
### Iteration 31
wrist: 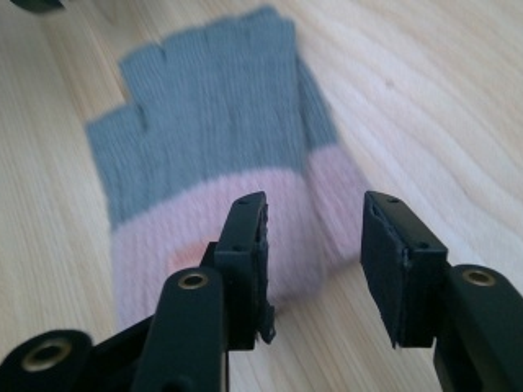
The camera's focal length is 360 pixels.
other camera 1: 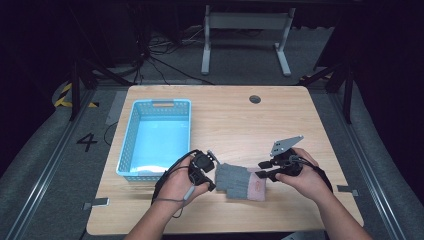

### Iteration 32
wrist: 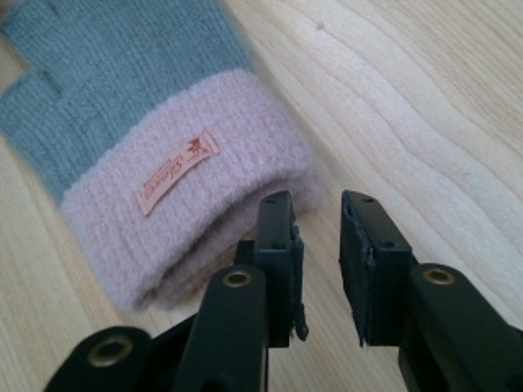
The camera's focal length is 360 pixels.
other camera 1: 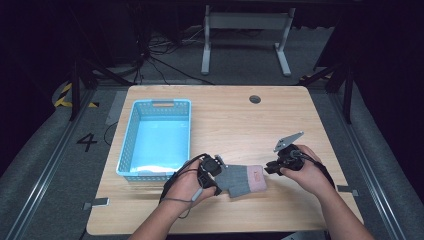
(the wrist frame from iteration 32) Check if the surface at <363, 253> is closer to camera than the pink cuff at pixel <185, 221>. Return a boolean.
True
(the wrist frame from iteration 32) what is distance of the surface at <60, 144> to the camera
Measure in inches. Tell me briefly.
The surface at <60, 144> sits about 6.3 inches away.
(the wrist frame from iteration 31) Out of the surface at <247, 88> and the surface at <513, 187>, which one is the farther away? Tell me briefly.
It's the surface at <247, 88>.
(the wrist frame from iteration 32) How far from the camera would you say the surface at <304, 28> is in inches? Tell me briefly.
Roughly 6.4 inches.
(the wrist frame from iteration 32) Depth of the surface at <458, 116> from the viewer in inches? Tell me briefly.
It's 5.5 inches away.
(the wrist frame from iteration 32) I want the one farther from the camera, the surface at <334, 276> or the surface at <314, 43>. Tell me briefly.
That would be the surface at <314, 43>.
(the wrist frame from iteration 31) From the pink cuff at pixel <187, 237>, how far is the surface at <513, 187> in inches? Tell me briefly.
Looks like 5.8 inches.
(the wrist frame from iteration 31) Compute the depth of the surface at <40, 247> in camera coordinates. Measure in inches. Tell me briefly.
The surface at <40, 247> sits about 7.1 inches away.
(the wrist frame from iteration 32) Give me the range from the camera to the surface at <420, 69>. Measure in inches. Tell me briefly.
Its depth is about 5.8 inches.
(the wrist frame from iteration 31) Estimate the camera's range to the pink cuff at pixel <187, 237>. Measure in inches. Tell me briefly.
Depth: 6.4 inches.
